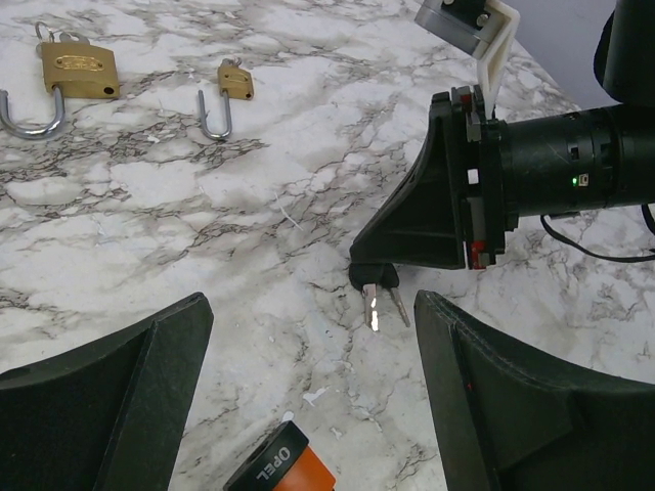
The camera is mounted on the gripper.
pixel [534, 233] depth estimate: 42.0 centimeters
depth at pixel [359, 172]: 37.0 centimeters
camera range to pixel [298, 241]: 30.6 centimeters
